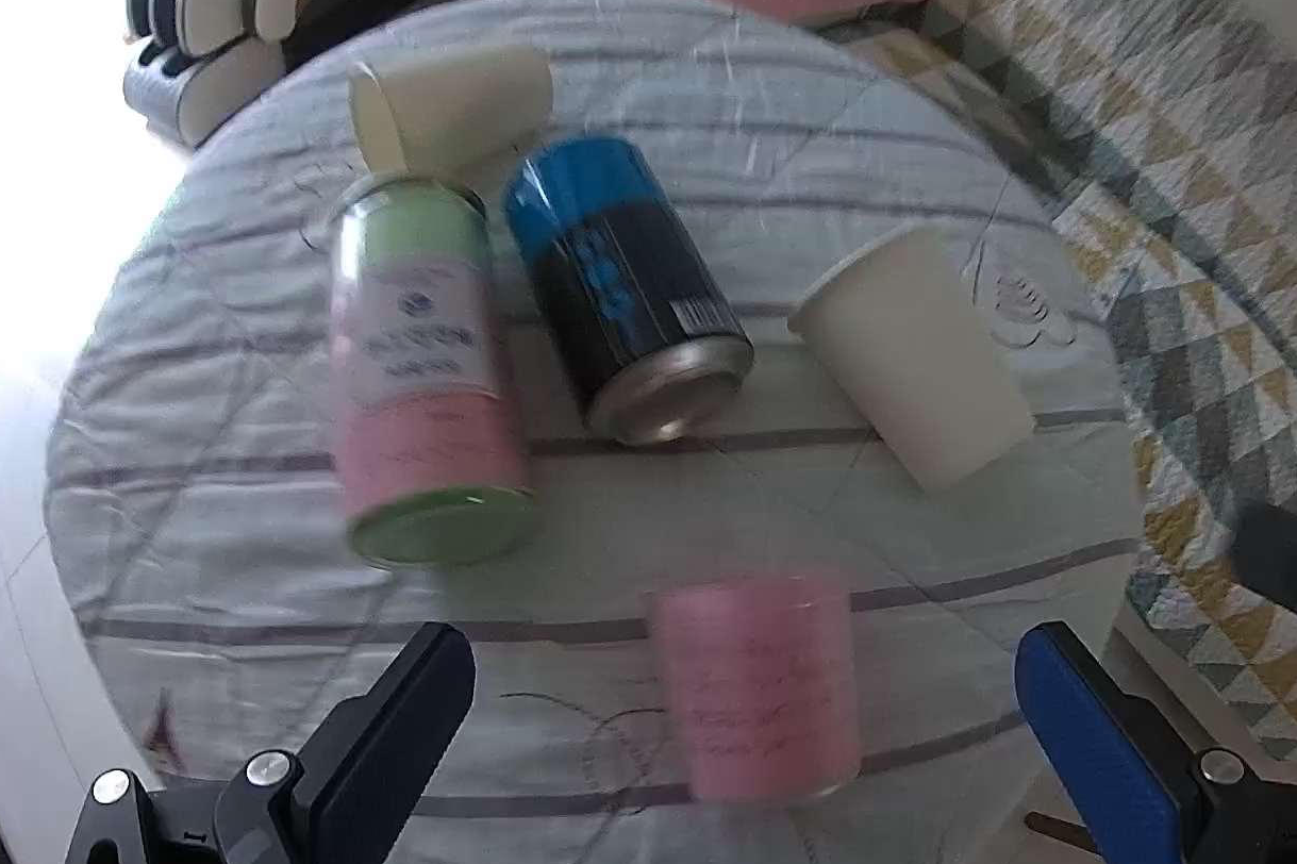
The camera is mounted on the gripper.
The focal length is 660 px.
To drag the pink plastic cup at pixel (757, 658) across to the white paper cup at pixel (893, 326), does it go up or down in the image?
up
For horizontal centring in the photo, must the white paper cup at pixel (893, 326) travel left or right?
left
